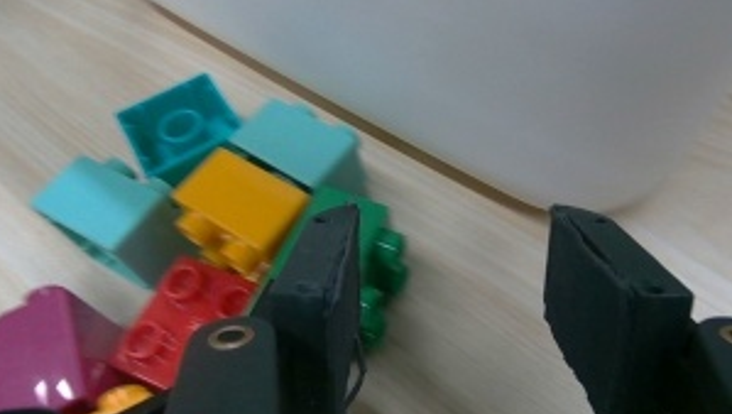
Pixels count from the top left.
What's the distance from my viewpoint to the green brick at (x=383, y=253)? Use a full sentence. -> From the lens, the green brick at (x=383, y=253) is about 5.0 inches away.
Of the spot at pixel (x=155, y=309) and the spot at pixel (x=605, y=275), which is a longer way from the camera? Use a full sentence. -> Checking the spot at pixel (x=155, y=309) against the spot at pixel (x=605, y=275), the farther from the camera turns out to be the spot at pixel (x=155, y=309).
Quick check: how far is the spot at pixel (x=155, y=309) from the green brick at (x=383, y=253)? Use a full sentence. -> distance from the spot at pixel (x=155, y=309) to the green brick at (x=383, y=253) is roughly 2.3 inches
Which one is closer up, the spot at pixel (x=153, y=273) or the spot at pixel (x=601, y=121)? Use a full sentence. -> When the spot at pixel (x=153, y=273) and the spot at pixel (x=601, y=121) are compared by distance to the camera, the closer is the spot at pixel (x=601, y=121).
